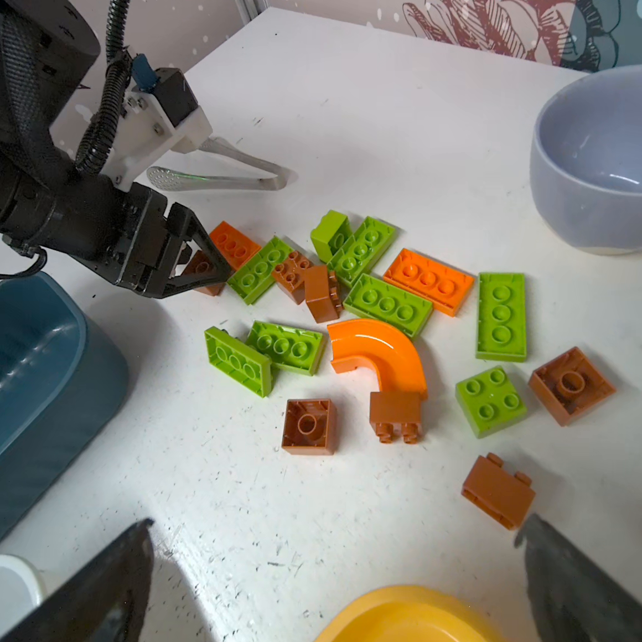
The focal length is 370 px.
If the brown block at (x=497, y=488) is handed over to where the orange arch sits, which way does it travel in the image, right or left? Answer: left
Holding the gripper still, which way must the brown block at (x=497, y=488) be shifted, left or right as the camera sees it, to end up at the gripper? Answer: left
